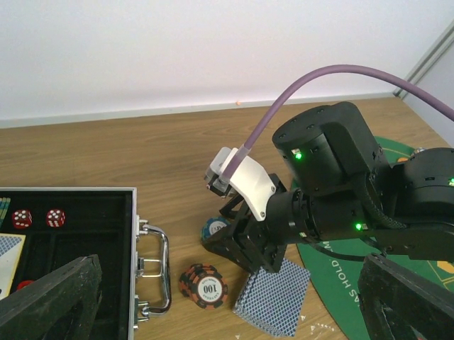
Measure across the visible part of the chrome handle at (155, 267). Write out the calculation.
Real size ~ 3.7 cm
Endpoints: (137, 269), (169, 267)
Apparent size = sqrt((169 - 137)**2 + (269 - 267)**2) = 32 px
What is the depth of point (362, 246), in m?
0.424
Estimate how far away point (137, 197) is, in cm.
39.0
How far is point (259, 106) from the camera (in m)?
0.583
